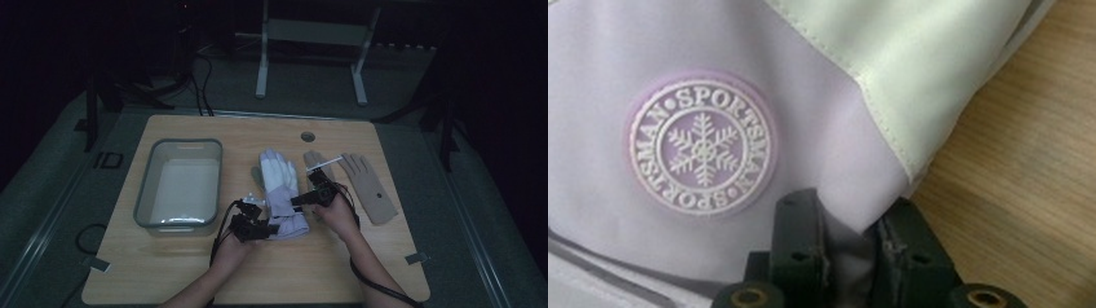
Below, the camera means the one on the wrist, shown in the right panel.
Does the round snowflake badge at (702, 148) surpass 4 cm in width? no
